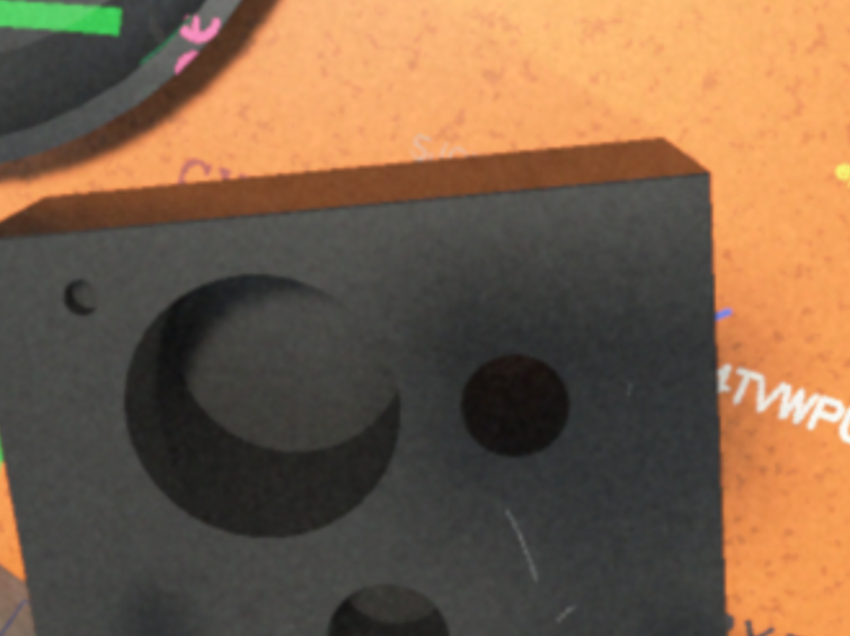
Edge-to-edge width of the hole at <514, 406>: 0.7 inches
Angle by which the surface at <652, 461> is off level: 0°
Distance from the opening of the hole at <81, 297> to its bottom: 0.2 inches
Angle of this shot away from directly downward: 16°
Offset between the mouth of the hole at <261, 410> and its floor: 1.6 inches
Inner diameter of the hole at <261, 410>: 1.9 inches
